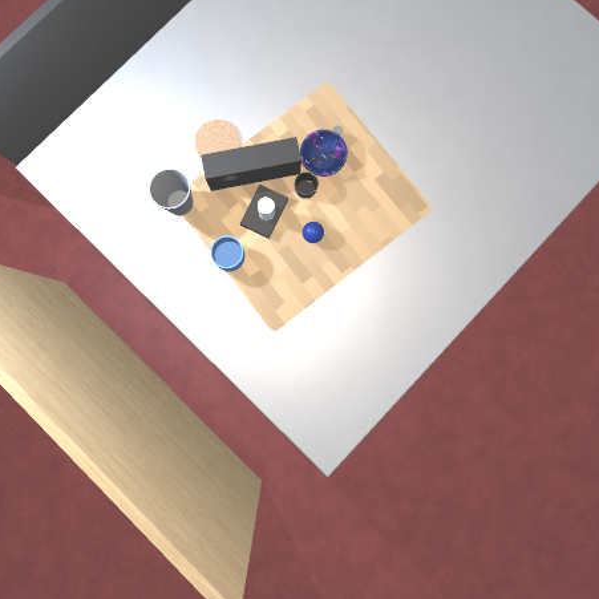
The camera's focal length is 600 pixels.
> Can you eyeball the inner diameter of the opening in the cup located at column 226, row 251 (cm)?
5.7 centimetres.
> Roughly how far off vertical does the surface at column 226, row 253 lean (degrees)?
89°.
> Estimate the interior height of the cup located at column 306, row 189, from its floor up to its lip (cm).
4.1 centimetres.
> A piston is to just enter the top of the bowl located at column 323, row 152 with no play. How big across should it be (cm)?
8.5 centimetres.
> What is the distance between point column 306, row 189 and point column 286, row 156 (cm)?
10.6 centimetres.
